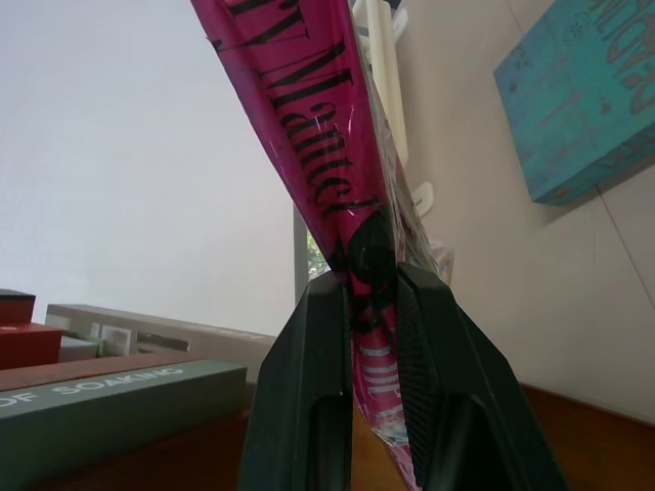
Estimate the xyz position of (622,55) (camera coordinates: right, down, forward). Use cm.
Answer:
(21.1, -13.8, 28.5)

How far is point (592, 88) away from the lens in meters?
0.306

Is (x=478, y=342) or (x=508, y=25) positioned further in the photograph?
(x=508, y=25)

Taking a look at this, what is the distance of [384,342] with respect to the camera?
0.093m

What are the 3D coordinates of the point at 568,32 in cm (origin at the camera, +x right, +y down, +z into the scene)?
(19.9, -17.8, 32.8)

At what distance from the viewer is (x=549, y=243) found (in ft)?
1.198

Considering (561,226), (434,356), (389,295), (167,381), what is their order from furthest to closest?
(561,226)
(167,381)
(389,295)
(434,356)

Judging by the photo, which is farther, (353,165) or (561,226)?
(561,226)

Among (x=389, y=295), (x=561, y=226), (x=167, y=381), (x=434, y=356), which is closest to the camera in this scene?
(x=434, y=356)

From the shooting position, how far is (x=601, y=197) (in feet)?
1.052

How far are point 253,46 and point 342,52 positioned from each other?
1.5 cm

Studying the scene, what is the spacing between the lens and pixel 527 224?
0.390 metres

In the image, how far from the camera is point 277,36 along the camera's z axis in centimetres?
6.5

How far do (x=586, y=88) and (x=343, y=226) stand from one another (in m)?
0.326

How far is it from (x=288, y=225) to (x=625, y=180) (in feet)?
2.033

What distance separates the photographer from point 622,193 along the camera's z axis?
304 mm

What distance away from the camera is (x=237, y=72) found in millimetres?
67

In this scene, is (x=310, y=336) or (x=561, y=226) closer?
(x=310, y=336)

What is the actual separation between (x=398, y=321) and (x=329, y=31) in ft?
0.187

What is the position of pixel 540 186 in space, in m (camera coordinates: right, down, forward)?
(0.189, -0.055, 0.354)

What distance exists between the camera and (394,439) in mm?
103

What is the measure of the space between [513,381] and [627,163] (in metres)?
0.318

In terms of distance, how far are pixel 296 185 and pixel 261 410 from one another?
0.130ft
